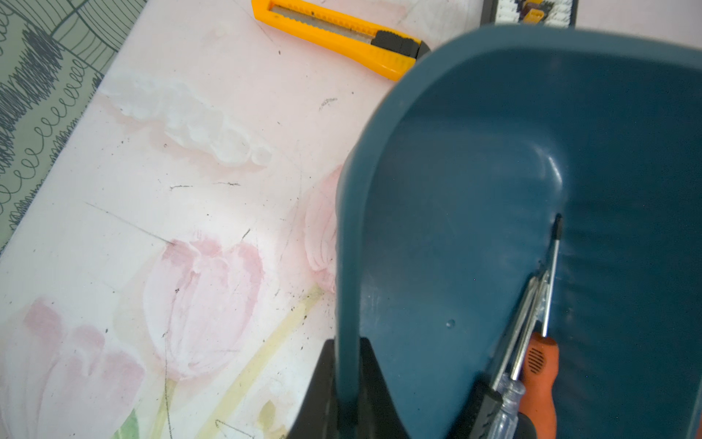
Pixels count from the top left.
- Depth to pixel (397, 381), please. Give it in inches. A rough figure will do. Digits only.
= 6
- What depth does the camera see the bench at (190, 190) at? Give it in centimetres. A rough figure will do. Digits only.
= 20
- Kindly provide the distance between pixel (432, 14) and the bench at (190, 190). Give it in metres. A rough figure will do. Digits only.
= 0.25
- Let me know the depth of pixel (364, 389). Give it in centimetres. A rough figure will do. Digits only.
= 7
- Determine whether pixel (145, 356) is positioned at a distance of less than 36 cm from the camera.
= Yes.
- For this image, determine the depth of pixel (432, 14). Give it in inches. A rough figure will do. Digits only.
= 8
